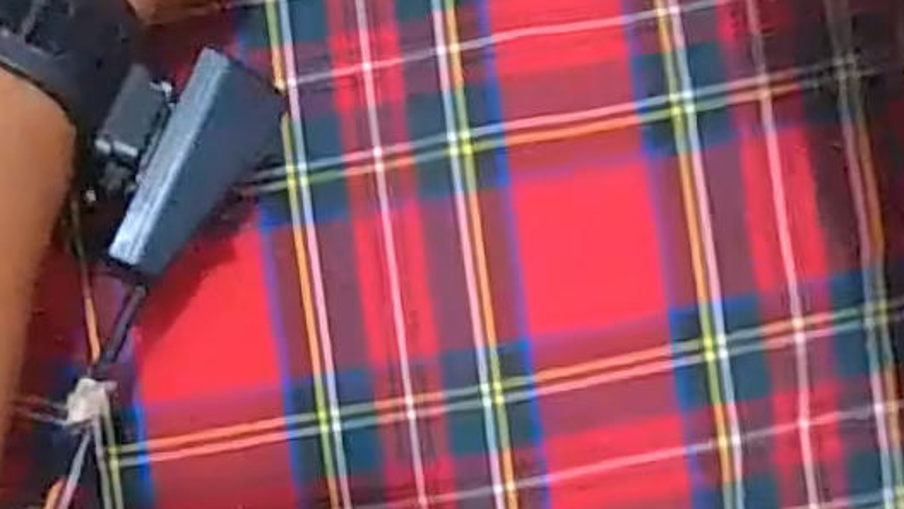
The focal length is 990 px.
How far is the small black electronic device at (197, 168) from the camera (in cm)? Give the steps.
Edge pixels: (270, 80), (97, 255)
Physical size ≈ 7.2 cm
Apparent size = √((270 - 97)² + (255 - 80)²) = 246 px
Distance from the camera = focal length · physical size / apparent size = 990 · 7.2 / 246 = 29.0 cm
